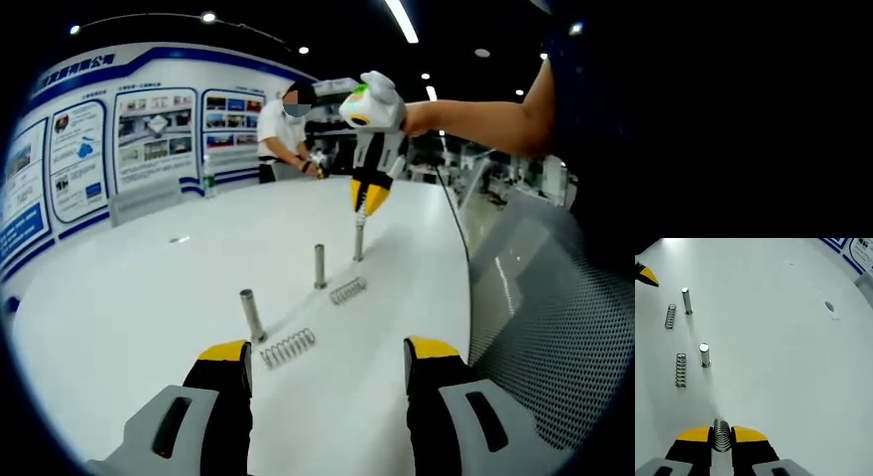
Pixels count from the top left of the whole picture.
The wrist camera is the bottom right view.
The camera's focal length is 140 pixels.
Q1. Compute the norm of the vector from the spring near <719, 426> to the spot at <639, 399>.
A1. 153mm

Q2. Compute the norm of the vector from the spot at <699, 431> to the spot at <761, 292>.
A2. 318mm

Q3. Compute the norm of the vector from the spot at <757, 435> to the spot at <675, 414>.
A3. 148mm

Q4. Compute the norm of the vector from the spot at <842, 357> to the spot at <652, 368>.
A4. 416mm

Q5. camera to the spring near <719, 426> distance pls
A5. 116mm

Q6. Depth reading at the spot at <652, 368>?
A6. 184mm

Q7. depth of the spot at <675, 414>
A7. 171mm

